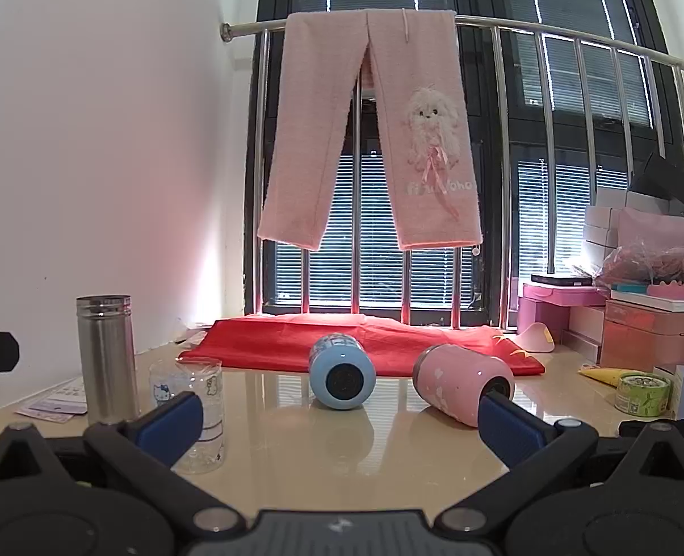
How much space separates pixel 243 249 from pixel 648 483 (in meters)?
1.22

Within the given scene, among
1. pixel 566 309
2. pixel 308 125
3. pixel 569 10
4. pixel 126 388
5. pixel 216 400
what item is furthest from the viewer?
pixel 569 10

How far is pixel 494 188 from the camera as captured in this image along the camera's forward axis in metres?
1.08

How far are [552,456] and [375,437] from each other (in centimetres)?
37.9

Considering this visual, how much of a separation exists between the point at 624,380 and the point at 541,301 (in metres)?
0.45

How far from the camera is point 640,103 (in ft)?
3.46

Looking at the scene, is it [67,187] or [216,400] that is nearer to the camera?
[216,400]

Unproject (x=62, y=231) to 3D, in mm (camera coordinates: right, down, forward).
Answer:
(-434, -76, 548)

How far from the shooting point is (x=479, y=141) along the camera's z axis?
111.0 centimetres

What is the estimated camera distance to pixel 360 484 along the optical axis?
0.33 m

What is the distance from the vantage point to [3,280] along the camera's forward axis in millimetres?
428

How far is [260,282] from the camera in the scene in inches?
44.65

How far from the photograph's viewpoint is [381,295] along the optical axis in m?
1.14

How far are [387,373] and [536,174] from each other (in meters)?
0.81

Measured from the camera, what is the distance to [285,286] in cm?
121.4

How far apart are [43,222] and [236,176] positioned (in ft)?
2.44

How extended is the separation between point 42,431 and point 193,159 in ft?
2.59

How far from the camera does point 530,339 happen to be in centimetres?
86.8

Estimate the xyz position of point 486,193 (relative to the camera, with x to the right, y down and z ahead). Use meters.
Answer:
(0.397, -0.236, 1.105)

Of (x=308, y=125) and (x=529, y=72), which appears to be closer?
(x=308, y=125)

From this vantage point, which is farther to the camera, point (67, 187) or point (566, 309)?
point (566, 309)

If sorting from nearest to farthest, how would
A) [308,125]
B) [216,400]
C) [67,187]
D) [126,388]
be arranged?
[216,400] → [126,388] → [67,187] → [308,125]

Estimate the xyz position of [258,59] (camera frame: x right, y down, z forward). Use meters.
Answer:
(-0.249, -0.656, 1.128)
